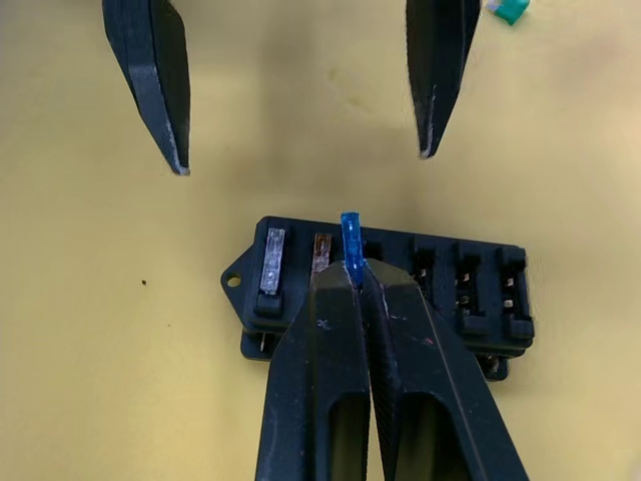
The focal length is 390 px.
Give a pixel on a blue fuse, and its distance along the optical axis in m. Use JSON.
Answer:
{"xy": [351, 235], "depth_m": 0.103}

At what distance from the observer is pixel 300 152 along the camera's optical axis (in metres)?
0.160

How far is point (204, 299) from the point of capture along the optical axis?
13.3cm

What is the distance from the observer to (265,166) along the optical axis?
0.511 ft

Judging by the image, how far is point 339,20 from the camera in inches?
7.57

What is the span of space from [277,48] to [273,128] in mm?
45

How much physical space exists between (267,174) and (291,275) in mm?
51

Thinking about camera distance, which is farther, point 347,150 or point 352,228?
point 347,150

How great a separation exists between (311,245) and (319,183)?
0.038 meters

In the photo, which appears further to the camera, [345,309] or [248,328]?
[248,328]

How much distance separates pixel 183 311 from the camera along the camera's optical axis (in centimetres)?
13.0

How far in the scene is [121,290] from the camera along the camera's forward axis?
0.130 m

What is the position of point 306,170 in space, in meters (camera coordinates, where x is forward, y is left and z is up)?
(0.157, 0.006, 0.027)

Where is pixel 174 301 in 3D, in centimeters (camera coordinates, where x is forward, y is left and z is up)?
(13.1, 4.9, -2.1)

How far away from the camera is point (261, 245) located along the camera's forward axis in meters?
0.123

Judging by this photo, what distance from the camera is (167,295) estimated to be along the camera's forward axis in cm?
13.2

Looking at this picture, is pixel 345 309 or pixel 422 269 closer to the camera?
pixel 345 309

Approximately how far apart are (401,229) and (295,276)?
0.052m
